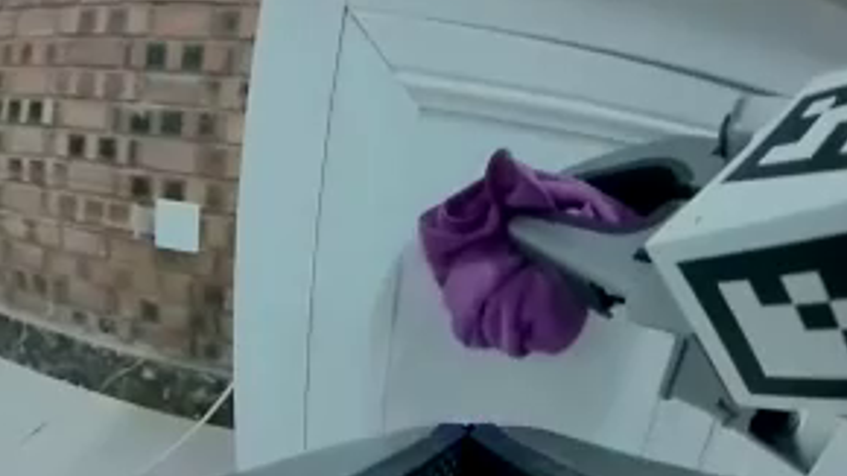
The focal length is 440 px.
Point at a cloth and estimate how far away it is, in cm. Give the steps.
Location: (506, 255)
Edge pixels: (461, 343), (558, 173)
Size in pixels = √((558 - 461)² + (343 - 173)²) = 196 px
Physical size ≈ 10.3 cm
Distance from the camera = focal length × physical size / size in pixels = 440 × 10.3 / 196 = 23.1 cm
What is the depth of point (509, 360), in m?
0.270
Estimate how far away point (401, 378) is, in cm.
27.0
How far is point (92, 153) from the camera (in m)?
0.690
